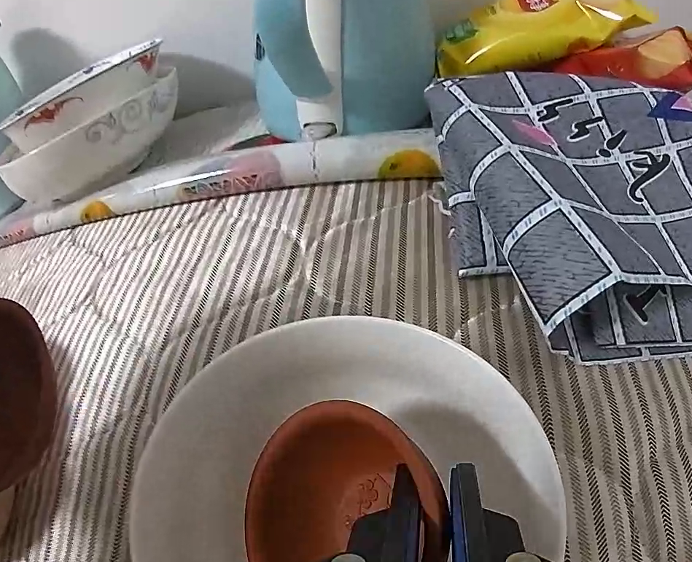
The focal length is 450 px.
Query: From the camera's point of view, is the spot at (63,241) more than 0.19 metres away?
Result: yes
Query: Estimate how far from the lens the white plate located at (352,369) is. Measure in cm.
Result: That's 14.5 centimetres.
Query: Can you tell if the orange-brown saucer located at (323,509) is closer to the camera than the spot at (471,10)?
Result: yes
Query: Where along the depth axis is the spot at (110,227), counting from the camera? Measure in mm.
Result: Roughly 326 millimetres from the viewpoint.
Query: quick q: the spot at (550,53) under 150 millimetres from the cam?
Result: no
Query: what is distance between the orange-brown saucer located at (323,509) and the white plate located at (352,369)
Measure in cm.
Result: They're about 4.7 centimetres apart.
